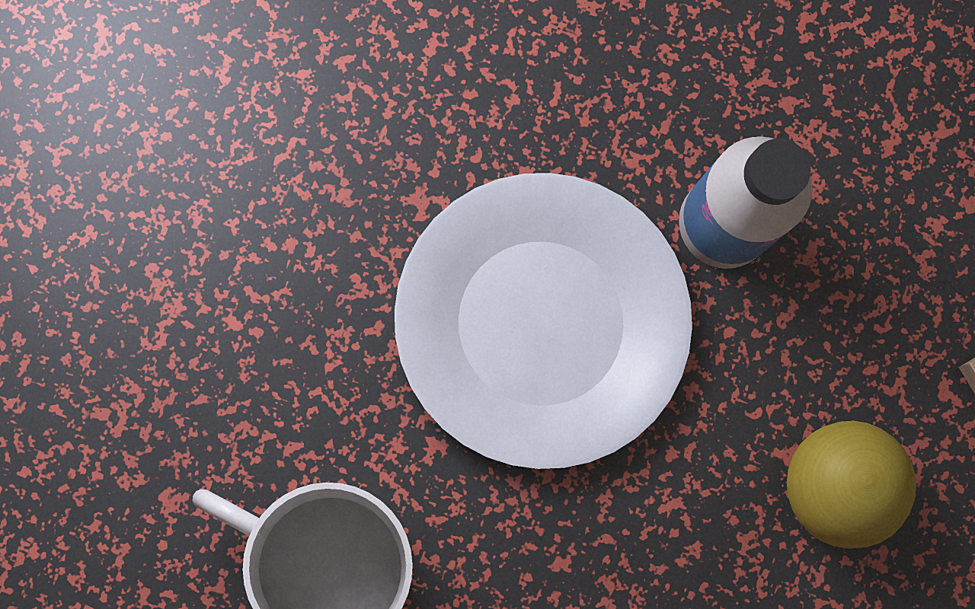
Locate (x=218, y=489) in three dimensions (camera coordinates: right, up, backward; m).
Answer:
(-0.142, -0.098, -0.986)

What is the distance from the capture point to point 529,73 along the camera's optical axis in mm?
1032

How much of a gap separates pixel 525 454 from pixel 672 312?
0.362 ft

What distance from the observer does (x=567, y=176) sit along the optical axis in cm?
100.5

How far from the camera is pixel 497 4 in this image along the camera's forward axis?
1037 mm

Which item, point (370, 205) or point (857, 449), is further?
point (370, 205)

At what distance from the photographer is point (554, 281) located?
1012 millimetres

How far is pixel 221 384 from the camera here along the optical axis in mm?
995

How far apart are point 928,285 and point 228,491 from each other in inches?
15.71

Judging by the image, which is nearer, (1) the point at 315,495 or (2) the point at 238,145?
(1) the point at 315,495

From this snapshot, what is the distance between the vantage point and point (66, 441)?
98.4cm

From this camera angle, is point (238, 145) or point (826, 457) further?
point (238, 145)

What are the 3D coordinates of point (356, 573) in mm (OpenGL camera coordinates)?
(-69, -142, -981)

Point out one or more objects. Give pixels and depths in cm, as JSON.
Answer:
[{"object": "plate", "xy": [543, 320], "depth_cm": 100.8}, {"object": "bottle", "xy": [746, 201], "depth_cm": 91.4}]

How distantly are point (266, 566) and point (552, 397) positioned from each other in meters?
0.176

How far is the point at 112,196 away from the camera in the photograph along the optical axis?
100.6 cm

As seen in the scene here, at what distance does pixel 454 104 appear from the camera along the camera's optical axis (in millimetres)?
1027

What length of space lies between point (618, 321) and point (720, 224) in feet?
0.319
